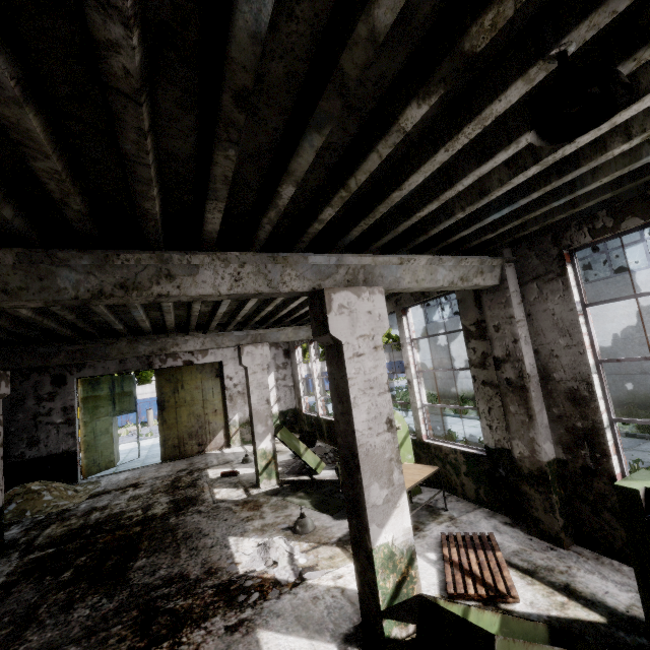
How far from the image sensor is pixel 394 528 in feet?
11.9

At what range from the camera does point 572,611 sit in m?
3.59

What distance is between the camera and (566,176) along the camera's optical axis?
3.09 meters

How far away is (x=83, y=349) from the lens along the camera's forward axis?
25.5 feet

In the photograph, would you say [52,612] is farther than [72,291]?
Yes

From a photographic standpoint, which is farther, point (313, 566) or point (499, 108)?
point (313, 566)

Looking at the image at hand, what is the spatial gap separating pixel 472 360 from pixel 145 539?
7.55m

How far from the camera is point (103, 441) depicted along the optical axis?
44.2 ft

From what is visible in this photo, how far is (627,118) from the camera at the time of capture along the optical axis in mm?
2344

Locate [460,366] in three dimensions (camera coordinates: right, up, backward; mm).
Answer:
(7998, -2426, -19172)

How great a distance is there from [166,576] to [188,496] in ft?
12.8

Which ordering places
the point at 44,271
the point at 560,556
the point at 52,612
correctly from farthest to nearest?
the point at 52,612
the point at 560,556
the point at 44,271

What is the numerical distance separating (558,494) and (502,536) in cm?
113

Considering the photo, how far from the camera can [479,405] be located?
605cm

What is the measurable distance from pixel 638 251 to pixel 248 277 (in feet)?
101

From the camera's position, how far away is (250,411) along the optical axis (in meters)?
9.29

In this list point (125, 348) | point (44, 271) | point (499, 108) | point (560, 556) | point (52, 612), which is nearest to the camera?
point (499, 108)

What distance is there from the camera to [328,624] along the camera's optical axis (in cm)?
389

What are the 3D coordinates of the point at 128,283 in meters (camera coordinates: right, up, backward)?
(-1.86, 0.39, -3.07)

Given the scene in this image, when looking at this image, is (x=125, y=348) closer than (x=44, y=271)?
No

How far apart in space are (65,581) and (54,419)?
8708mm

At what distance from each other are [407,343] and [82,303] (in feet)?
21.2

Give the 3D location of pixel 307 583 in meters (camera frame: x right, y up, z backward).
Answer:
(-0.26, -3.72, -4.68)
